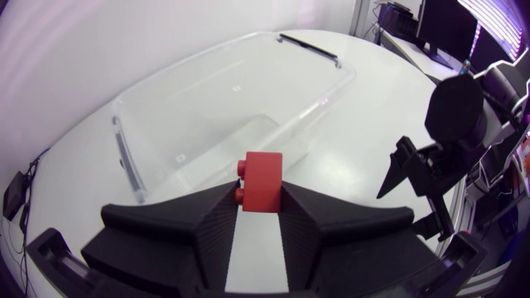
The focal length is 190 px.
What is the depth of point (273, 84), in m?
0.351
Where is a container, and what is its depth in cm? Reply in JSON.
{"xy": [232, 87], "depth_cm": 31.3}
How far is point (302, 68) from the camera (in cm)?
28.1
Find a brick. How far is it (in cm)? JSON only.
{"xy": [264, 172], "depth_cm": 10.1}
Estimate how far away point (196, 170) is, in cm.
32.3
